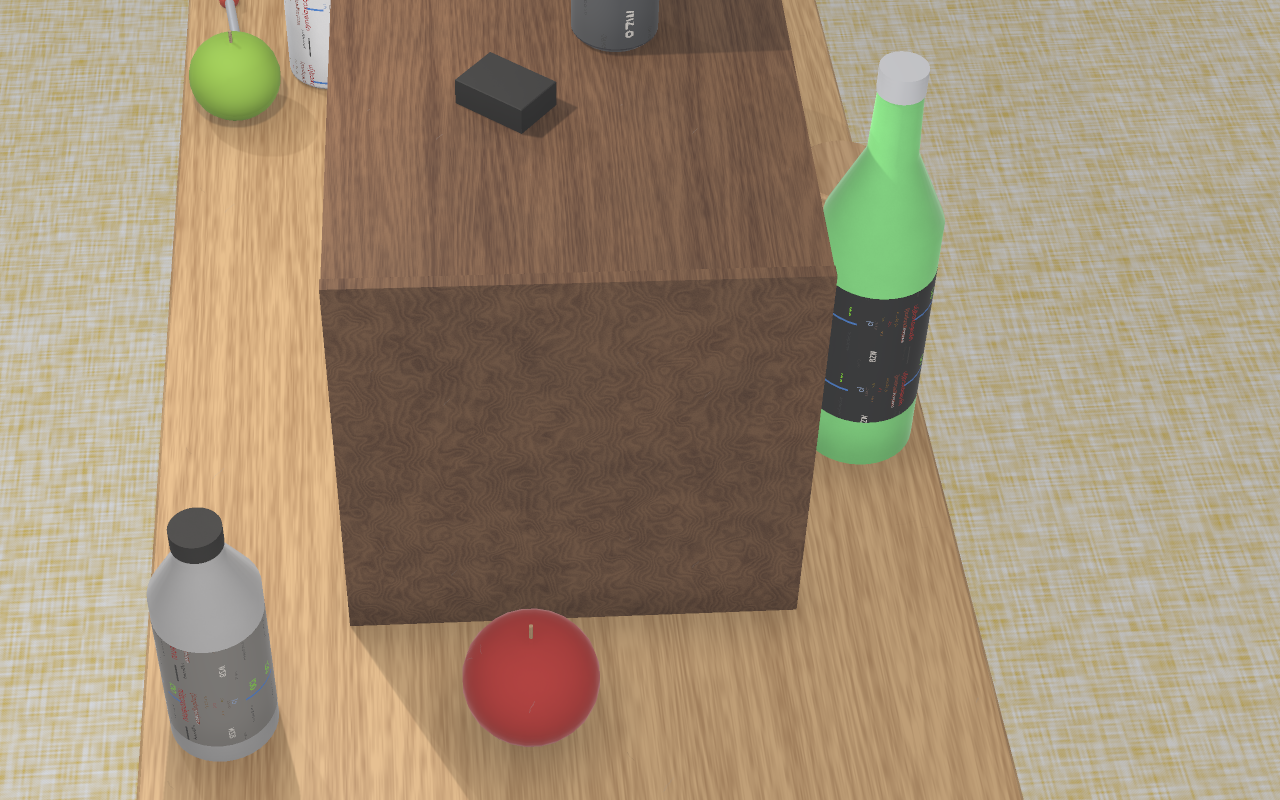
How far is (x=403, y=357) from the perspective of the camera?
1264 mm

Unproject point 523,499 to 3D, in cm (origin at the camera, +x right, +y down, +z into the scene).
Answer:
(-6.9, 5.9, 135.3)

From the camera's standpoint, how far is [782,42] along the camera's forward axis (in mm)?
1394

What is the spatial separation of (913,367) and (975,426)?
41.60 inches

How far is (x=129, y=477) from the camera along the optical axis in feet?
7.987

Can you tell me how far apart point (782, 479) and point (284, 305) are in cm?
44.6

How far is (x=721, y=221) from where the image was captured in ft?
4.181

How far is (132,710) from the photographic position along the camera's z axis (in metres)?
2.219

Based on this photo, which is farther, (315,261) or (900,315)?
(315,261)

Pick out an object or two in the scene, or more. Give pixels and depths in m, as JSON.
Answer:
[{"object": "bottle", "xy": [212, 641], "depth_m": 1.271}]

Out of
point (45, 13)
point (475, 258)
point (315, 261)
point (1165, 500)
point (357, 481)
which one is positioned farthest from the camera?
point (45, 13)

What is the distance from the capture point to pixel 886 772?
1.358 m

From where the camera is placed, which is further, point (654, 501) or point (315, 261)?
point (315, 261)

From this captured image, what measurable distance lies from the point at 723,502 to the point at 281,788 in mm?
309

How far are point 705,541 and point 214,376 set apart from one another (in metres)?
0.393

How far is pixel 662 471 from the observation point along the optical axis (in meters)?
1.345

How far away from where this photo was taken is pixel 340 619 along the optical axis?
1.428 metres

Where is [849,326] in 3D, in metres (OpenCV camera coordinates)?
(0.132, -0.046, 1.451)
